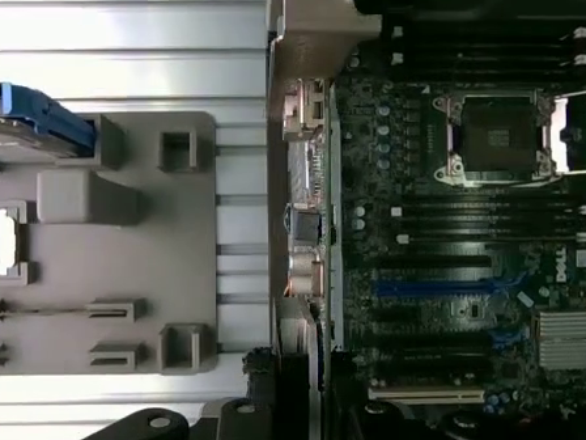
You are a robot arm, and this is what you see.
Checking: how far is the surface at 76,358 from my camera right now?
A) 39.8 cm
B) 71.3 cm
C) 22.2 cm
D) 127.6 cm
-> A
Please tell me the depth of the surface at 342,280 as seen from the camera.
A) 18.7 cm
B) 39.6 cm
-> B
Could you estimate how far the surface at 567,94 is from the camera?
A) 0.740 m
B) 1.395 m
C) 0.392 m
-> C
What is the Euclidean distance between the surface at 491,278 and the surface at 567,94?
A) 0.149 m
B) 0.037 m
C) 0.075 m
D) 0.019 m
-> A
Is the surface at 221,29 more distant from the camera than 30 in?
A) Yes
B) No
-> B
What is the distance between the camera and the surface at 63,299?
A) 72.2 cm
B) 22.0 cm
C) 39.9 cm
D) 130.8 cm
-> C
